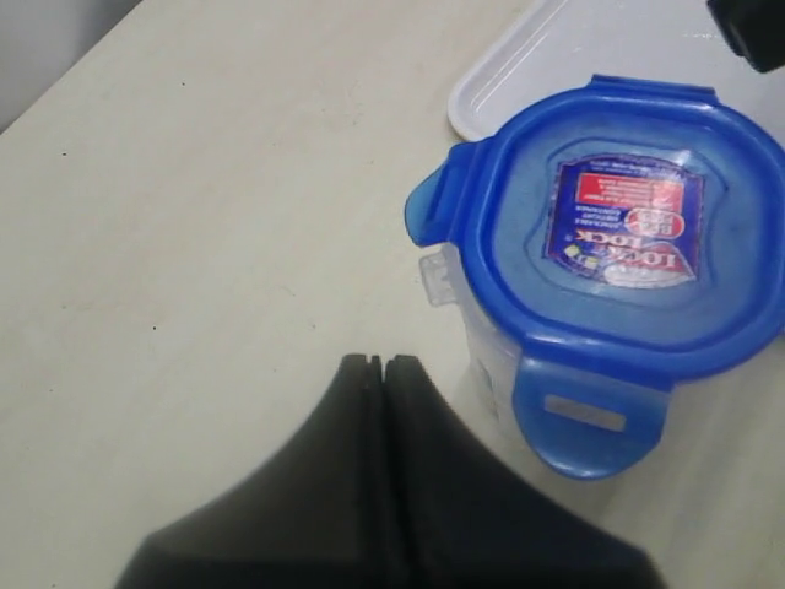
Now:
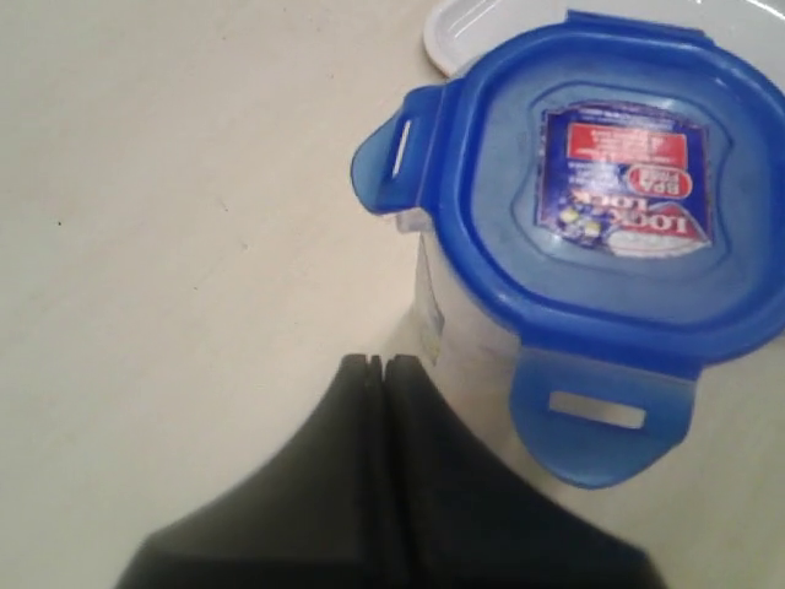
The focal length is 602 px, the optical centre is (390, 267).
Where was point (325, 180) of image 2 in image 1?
[375, 258]
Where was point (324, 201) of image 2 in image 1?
[377, 277]
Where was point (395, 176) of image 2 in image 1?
moved
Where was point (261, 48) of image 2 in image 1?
[304, 147]
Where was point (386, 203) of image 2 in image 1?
moved
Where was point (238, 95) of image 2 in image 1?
[289, 192]
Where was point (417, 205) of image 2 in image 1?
moved
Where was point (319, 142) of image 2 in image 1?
[366, 224]
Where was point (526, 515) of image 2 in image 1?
on the gripper
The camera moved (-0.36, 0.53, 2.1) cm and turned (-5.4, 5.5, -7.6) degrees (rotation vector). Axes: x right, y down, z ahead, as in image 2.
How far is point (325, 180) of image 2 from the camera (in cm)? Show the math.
Match in image 1: (375, 258)
Lens distortion: small
With the camera's turn undone = (375, 258) rotated by (5.4, -5.5, 7.6) degrees = (322, 195)
Shift in y = 195 - 180 = 15 px
Pixels from centre = 195 - 267 = -72 px
Depth = (focal length × move down - pixels from centre × move ahead) / shift = (602 × 0.53 - (-72) × 2.1) / 15 = (319.06 - (-151.2)) / 15 = 470.26 / 15 = 31.4 cm
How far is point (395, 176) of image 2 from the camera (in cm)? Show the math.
Match in image 1: it moved, so can't triangulate
Estimated depth ≈ 14.1 cm
